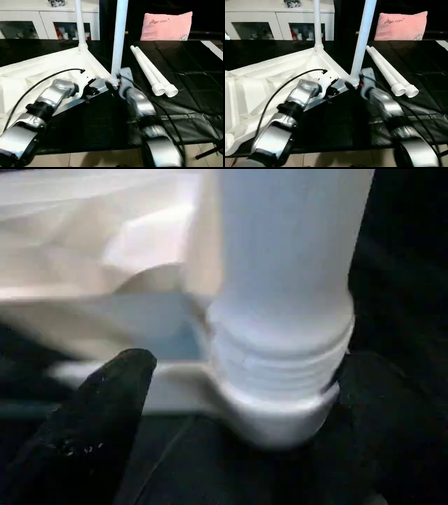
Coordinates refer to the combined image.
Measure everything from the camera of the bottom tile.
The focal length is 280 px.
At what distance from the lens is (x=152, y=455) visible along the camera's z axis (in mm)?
140

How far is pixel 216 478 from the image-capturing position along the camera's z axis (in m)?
0.121
